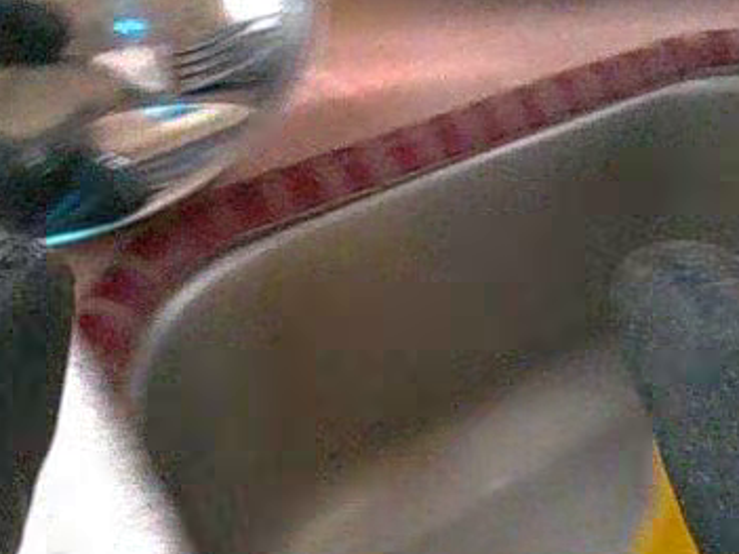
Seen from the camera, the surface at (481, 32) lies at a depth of 0.367 meters.
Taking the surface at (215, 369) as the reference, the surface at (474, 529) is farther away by 0.080 meters.
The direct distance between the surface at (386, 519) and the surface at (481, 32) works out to 0.209 meters.
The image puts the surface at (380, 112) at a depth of 0.312 meters.
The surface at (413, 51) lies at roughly 0.355 meters from the camera.
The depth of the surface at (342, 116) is 0.312 meters.
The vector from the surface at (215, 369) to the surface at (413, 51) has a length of 0.166 meters.
